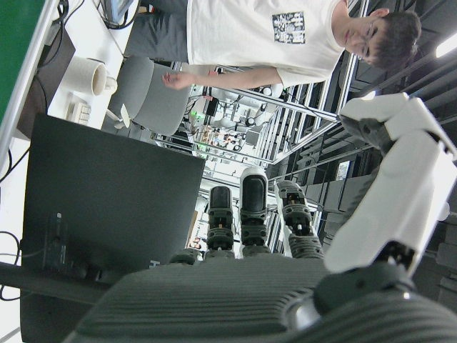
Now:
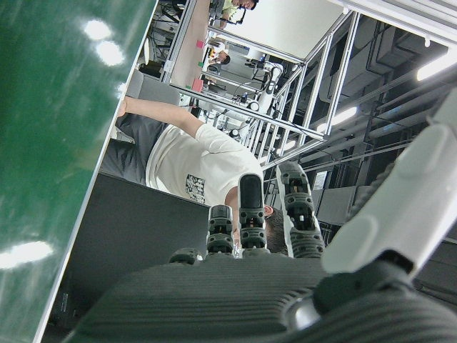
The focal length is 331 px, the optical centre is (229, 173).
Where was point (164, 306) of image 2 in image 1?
on the gripper
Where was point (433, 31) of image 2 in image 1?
out of view
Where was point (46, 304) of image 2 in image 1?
out of view
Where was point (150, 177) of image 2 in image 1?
hidden
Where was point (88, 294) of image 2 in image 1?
[84, 245]
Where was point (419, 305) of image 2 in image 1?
on the gripper
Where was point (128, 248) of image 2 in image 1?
[117, 199]
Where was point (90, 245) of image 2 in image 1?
[82, 197]
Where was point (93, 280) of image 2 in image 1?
[87, 232]
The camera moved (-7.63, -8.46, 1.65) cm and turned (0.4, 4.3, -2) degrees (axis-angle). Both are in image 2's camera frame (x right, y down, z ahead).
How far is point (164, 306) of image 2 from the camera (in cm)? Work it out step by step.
In image 1: it moves with the camera, so can't triangulate
Depth by eye ≈ 8.4 cm
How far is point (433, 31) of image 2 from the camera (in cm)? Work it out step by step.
In image 1: out of view, so can't triangulate
Depth by eye ≈ 50.0 cm
